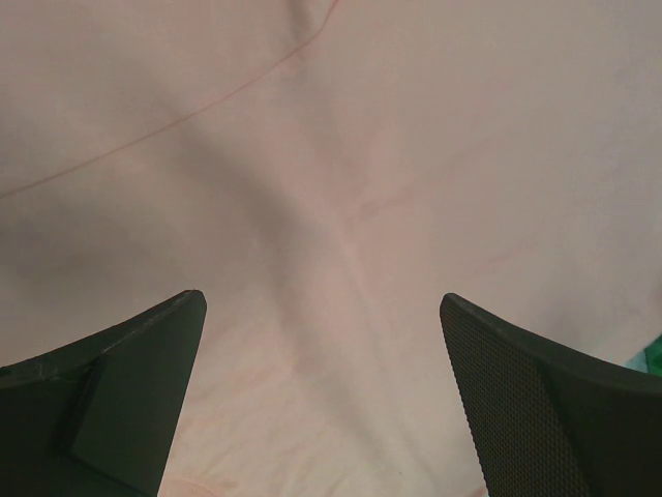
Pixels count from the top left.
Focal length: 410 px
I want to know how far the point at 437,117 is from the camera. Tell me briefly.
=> Approximately 21.5 cm.
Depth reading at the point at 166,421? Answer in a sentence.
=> The point at 166,421 sits about 11.7 cm away.
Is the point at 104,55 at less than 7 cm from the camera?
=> nope
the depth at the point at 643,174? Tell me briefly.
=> Depth: 34.4 cm.
